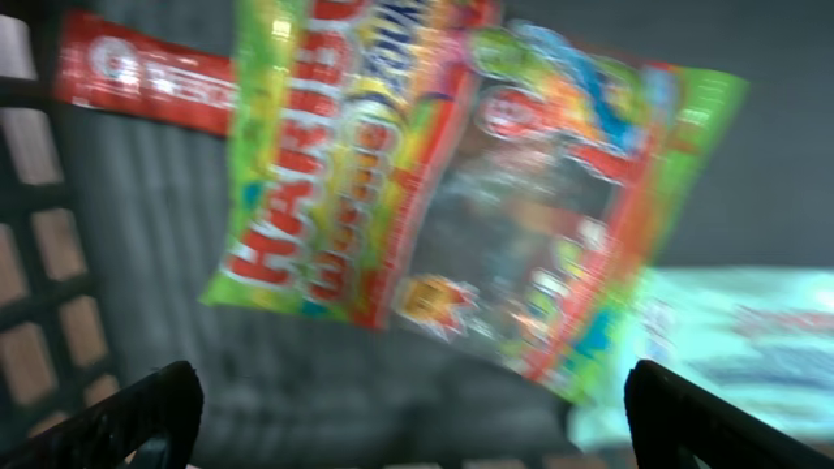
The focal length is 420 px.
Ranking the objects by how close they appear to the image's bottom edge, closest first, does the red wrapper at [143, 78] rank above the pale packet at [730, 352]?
No.
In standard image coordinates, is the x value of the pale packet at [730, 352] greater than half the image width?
Yes.
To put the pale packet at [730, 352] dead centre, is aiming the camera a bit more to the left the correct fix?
No.
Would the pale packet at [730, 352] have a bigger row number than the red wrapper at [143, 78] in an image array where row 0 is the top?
Yes.
